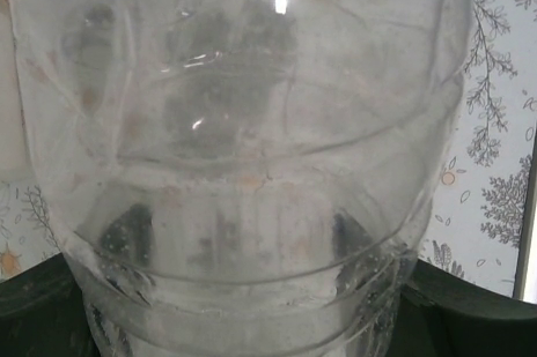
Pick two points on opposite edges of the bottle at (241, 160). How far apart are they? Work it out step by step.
Actual size ≈ 28.5 cm
Endpoints: (32, 160), (441, 160)
Size in the image = 441 − 32 = 409 px
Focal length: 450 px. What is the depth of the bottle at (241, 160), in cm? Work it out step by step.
Distance from the camera = focal length × actual size / size in the image = 450 × 28.5 / 409 = 31.4 cm
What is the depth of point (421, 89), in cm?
29.0
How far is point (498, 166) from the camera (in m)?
0.266
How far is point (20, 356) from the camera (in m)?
0.065
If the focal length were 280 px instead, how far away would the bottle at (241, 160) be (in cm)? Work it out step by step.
Distance from the camera = focal length × actual size / size in the image = 280 × 28.5 / 409 = 19.5 cm
